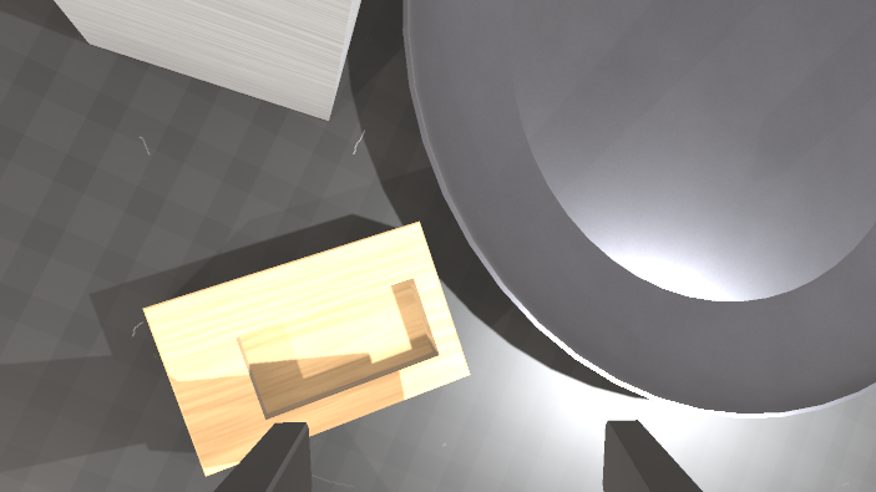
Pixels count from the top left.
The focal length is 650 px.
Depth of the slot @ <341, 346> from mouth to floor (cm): 1.0
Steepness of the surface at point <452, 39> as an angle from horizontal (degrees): 22
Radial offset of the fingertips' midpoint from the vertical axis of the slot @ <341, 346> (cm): 2.9
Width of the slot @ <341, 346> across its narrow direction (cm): 2.3
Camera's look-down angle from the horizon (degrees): 77
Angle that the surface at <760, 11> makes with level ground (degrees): 0
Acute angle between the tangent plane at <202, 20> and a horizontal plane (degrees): 90
